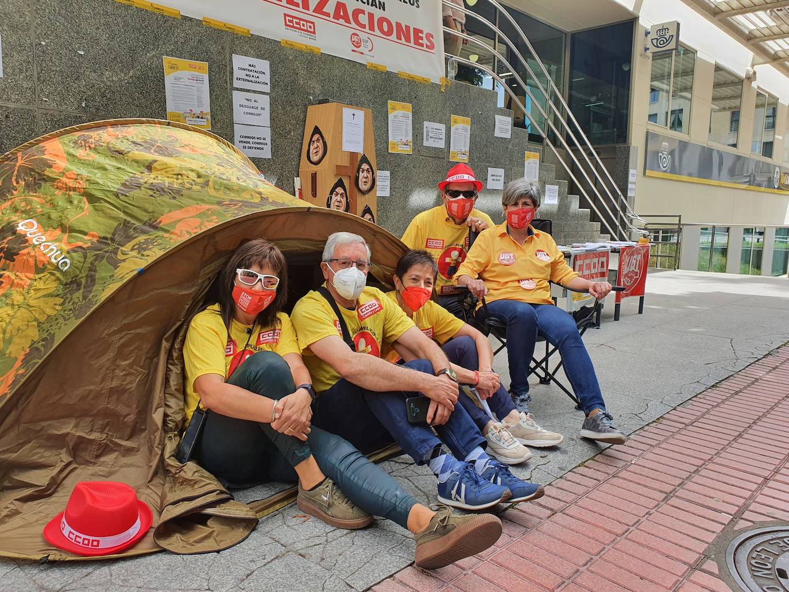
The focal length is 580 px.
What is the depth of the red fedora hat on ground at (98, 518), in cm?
197.9
